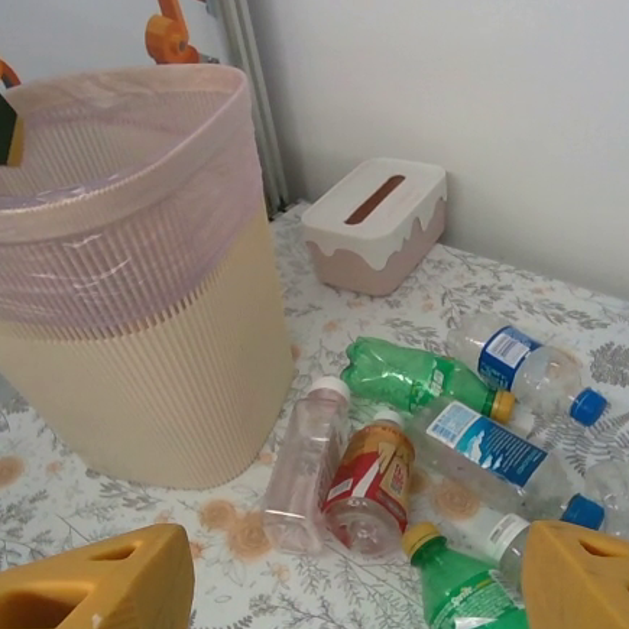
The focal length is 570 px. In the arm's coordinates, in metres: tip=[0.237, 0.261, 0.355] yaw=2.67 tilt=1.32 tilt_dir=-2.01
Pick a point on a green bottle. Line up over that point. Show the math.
Green bottle: at (476, 621)
Going straight down, the gripper lands: below the image
Offset right in the image ≈ 0.038 m
Offset up in the image ≈ 0.106 m
Image right, in the arm's axes = (cos(yaw), sin(yaw)) = (cos(2.67), sin(2.67)) = (-0.891, 0.454)
Image up, in the arm's axes = (-sin(yaw), cos(yaw)) = (-0.454, -0.891)
Move = offset right * image right + offset up * image up = 0.038 * (-0.891, 0.454) + 0.106 * (-0.454, -0.891) = (-0.082, -0.077) m
Goal = tip + move = (0.237, 0.261) + (-0.082, -0.077) = (0.155, 0.184) m
Length of the move = sqrt((-0.082)^2 + (-0.077)^2) = 0.112 m
Lined up already (within 0.02 m)? 0.112 >= 0.02, so no
